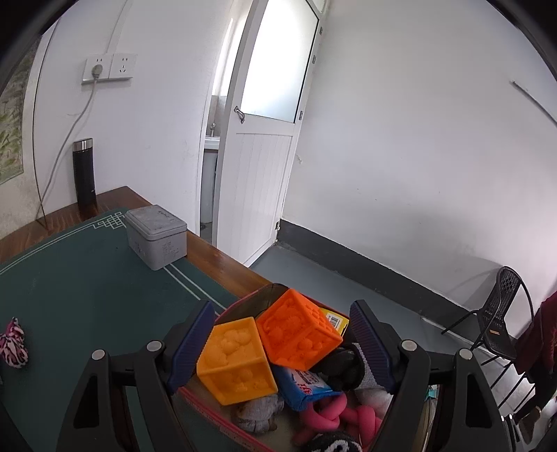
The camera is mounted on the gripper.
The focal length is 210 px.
<question>Estimate the real-world distance between the spot at pixel x=251, y=137 and the spot at pixel x=214, y=388.</question>
<answer>Approximately 989 mm</answer>
<question>the depth at the spot at pixel x=194, y=283?</question>
<answer>Approximately 307 mm</answer>
<question>Could you estimate how far the spot at pixel x=183, y=101 is from the camera?</question>
<answer>Approximately 596 mm</answer>
<question>which of the spot at pixel x=251, y=137 and the spot at pixel x=242, y=272 does the camera see from farther away</question>
<answer>The spot at pixel x=251, y=137</answer>
<question>Would you say the spot at pixel x=386, y=165 or the spot at pixel x=214, y=388 is farther from the camera?</question>
<answer>The spot at pixel x=386, y=165</answer>
